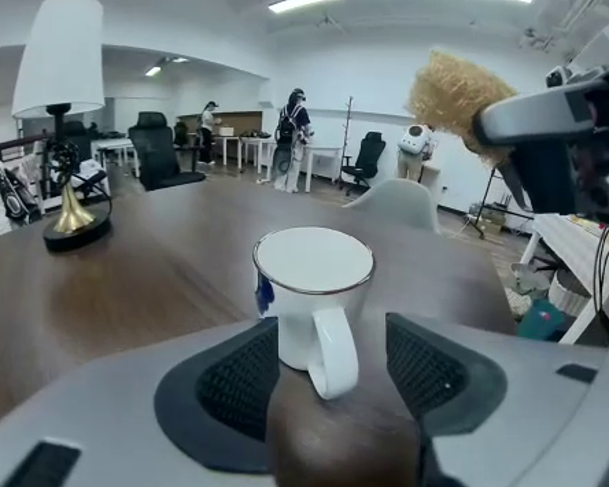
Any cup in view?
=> yep
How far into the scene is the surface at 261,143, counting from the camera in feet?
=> That's 13.2 feet.
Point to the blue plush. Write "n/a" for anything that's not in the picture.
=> n/a
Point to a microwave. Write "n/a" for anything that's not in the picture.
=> n/a
